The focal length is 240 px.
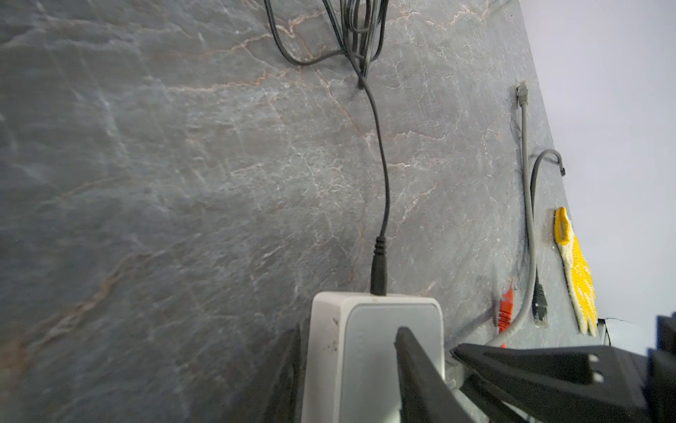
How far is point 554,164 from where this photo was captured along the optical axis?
0.459m

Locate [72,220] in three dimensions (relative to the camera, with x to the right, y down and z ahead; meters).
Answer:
(-0.077, 0.003, 0.067)

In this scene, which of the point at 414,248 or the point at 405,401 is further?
the point at 414,248

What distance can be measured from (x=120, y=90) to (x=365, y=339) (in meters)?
0.117

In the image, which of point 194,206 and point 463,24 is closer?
point 194,206

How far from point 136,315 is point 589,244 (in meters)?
0.735

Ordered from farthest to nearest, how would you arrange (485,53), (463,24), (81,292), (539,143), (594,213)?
(594,213)
(539,143)
(485,53)
(463,24)
(81,292)

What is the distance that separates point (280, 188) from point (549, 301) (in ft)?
1.257

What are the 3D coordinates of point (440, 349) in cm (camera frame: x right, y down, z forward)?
(4.9, 6.6, 11.8)

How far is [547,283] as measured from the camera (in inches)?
12.43

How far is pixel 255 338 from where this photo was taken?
0.091m

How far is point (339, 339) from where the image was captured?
0.280 feet

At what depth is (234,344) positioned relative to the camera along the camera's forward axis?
0.087 metres

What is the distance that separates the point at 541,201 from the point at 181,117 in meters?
0.450

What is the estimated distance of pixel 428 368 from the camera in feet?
0.244

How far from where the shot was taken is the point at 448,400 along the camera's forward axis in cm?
6.5

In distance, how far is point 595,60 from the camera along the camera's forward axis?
0.466 meters
